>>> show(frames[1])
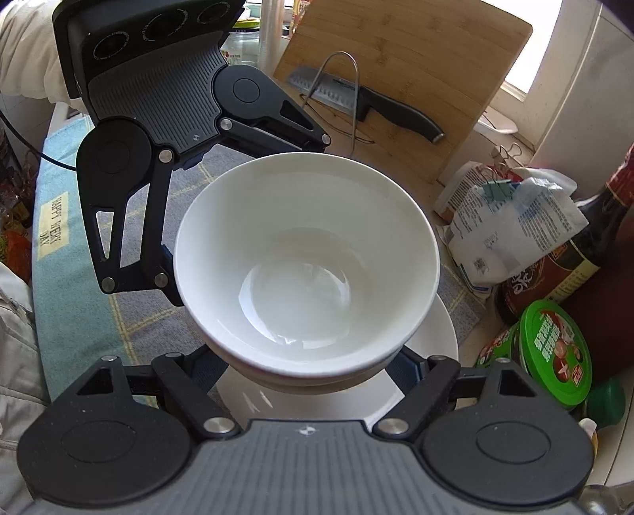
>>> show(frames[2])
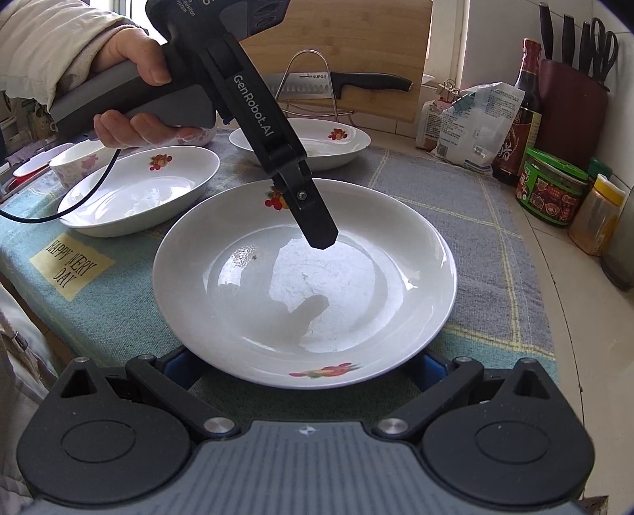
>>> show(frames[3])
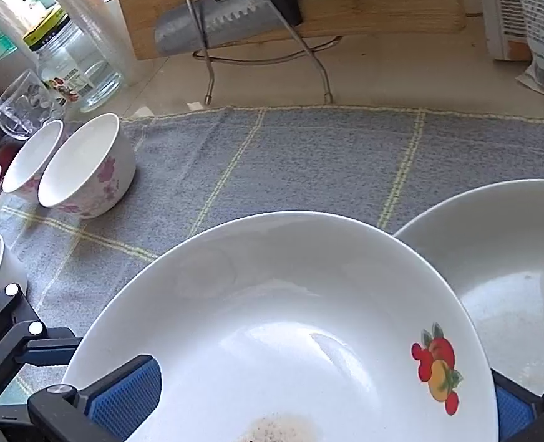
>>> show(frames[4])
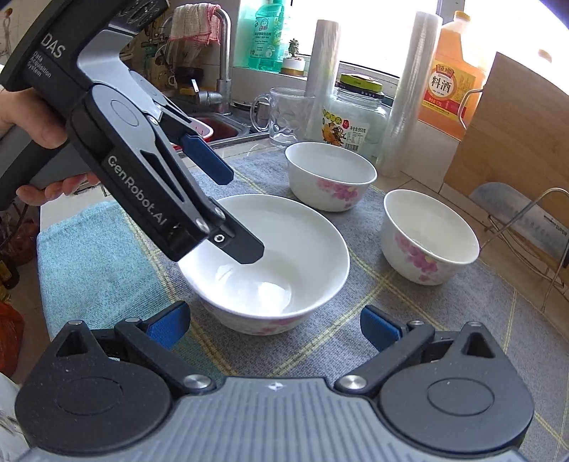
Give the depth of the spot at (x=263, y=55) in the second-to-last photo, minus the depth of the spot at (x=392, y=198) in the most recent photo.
21.6 cm
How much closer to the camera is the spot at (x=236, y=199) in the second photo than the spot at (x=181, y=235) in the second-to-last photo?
13.5 cm
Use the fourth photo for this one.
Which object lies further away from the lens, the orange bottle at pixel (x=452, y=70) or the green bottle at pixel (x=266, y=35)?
the green bottle
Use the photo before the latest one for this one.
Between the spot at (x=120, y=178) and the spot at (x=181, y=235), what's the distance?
roughly 10.2 cm
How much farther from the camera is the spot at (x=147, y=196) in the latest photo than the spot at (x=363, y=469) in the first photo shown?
4.3 cm
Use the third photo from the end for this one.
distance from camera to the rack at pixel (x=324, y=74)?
roughly 40.1 cm
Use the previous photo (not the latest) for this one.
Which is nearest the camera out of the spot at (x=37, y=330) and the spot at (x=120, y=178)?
the spot at (x=37, y=330)
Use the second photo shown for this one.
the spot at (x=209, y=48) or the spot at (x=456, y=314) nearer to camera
the spot at (x=209, y=48)
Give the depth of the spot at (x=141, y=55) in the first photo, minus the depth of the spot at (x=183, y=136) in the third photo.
-34.0 cm
